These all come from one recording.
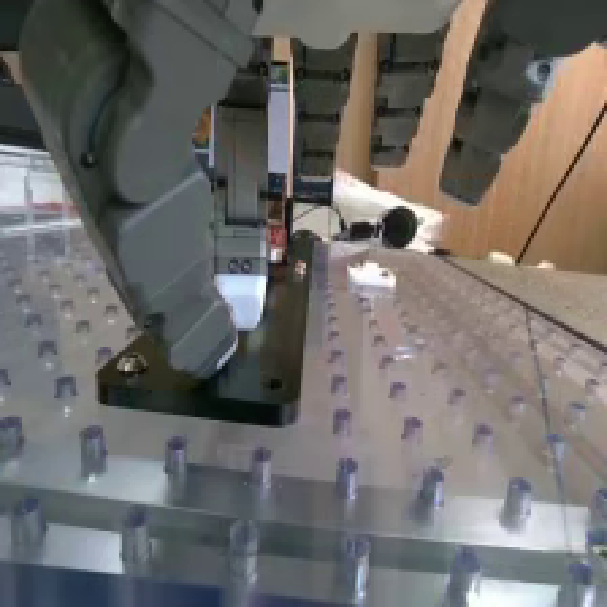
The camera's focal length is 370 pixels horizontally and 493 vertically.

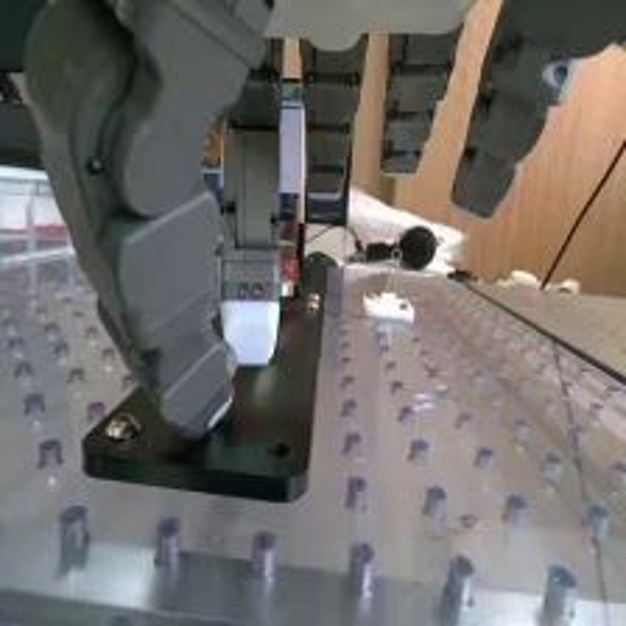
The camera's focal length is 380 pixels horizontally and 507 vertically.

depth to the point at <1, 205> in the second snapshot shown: 42 cm
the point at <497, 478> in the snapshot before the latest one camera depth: 11 cm
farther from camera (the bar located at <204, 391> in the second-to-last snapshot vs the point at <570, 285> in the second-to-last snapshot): the point at <570, 285> in the second-to-last snapshot
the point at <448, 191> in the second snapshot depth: 269 cm
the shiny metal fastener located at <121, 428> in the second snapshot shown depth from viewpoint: 12 cm
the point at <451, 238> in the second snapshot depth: 125 cm
